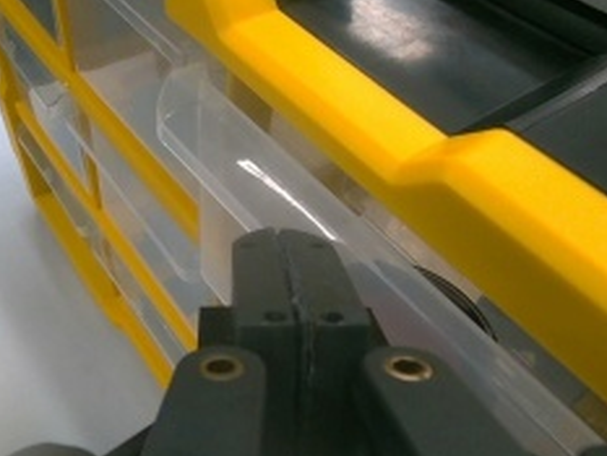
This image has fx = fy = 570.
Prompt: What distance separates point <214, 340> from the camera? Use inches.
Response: 3.4 inches

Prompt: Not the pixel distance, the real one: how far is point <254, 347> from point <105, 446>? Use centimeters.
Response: 31.9 centimeters

